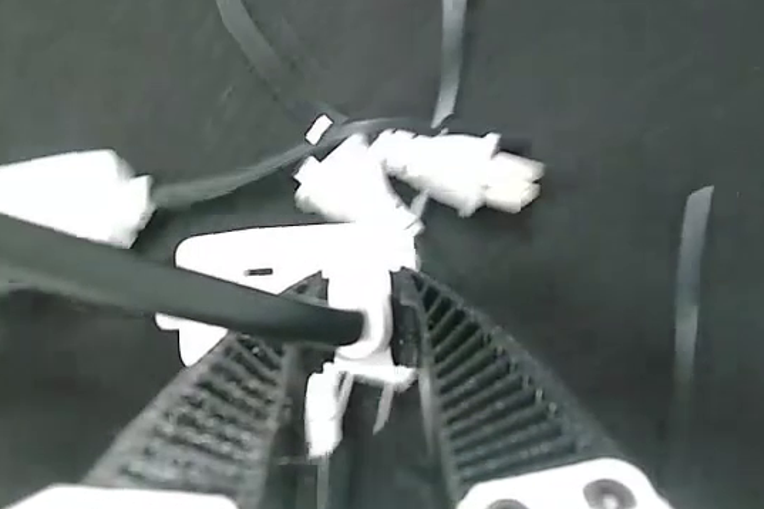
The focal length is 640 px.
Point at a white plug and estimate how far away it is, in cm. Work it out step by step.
Position in the image: (461, 168)
Edges: (388, 172), (540, 177)
Size in pixels = √((540 − 388)² + (177 − 172)²) = 152 px
Actual size ≈ 5.0 cm
Depth = focal length × actual size / size in pixels = 640 × 5.0 / 152 = 21.1 cm
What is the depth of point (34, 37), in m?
0.26
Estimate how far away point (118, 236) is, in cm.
21.0
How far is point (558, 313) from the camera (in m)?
0.20
